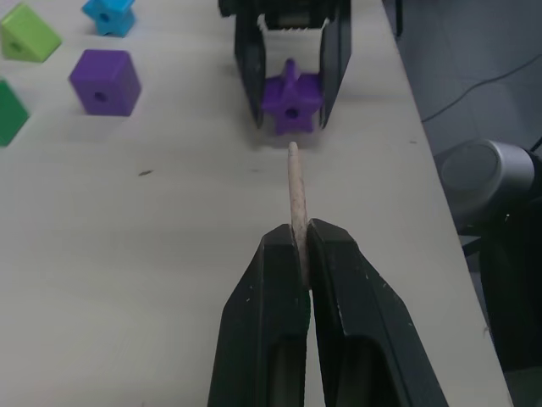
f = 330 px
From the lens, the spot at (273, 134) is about 20.6cm away.
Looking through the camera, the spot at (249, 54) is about 17.6cm away.
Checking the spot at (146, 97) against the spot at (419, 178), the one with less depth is the spot at (419, 178).
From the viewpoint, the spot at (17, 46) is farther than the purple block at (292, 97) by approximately 6.2cm.
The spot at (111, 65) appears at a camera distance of 19.5cm.
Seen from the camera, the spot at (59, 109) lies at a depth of 21.6cm.
